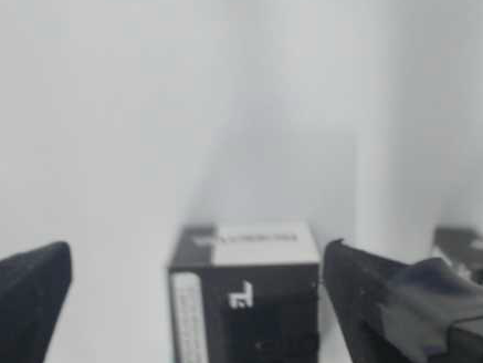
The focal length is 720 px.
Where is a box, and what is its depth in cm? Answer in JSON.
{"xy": [243, 282], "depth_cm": 22.3}
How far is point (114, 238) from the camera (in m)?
0.277
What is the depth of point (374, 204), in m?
0.265
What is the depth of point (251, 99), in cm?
25.8
